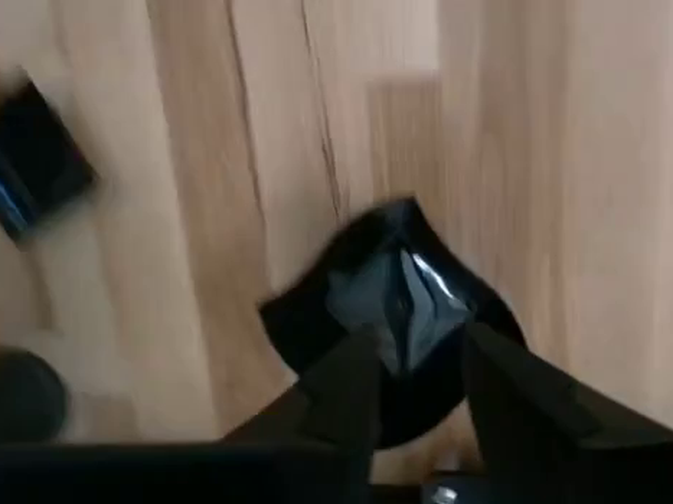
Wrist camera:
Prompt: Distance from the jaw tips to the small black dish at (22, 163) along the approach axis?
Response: 129 millimeters

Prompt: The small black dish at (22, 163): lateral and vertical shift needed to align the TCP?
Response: Left by 185 millimeters, up by 21 millimeters

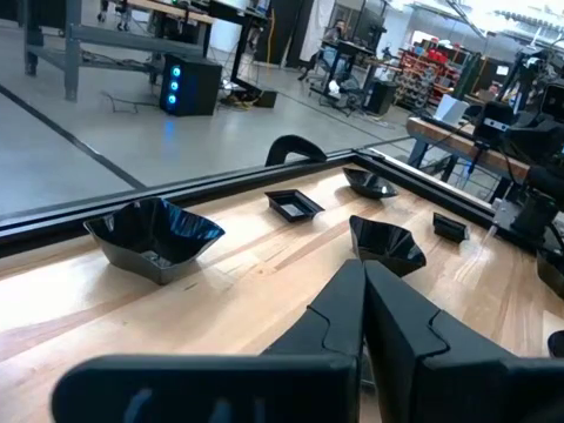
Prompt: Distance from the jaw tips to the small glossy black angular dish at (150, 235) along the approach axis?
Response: 230 millimeters

